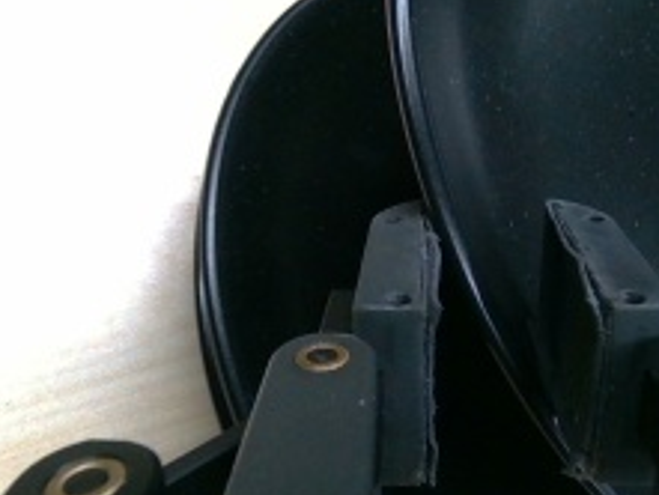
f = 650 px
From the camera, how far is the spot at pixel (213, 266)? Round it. 13 centimeters
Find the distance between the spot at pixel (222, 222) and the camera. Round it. 14 centimeters
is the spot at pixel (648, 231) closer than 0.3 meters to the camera yep
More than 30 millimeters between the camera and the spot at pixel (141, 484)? yep
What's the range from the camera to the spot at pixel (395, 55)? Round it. 10 centimeters
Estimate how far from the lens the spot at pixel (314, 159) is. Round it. 16 centimeters
